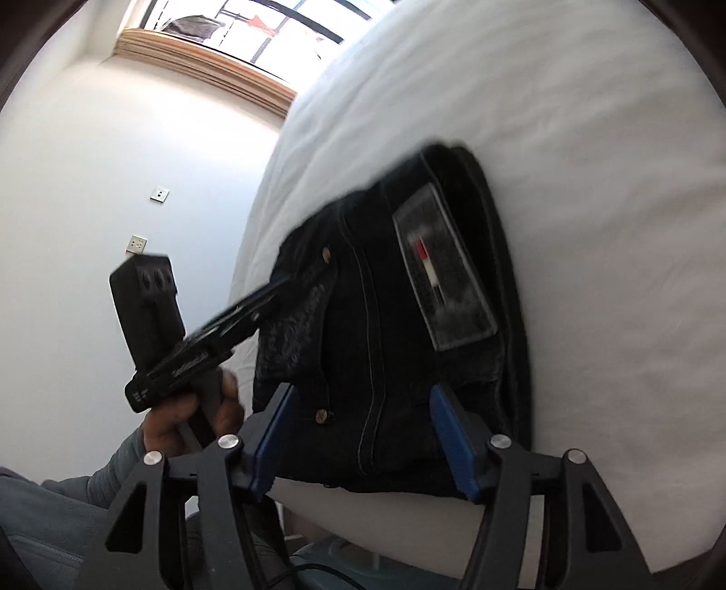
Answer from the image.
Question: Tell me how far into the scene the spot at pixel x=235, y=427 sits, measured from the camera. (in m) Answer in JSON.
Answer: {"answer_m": 0.181}

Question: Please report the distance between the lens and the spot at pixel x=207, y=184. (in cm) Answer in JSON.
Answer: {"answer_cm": 133.3}

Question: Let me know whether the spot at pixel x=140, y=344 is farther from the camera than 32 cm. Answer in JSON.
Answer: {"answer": false}

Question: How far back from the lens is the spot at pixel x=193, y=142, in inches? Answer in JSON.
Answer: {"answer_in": 52.2}

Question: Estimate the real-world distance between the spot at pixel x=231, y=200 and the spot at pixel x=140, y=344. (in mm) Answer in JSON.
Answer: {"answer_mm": 1573}

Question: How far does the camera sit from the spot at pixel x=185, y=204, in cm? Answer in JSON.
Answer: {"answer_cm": 120.1}

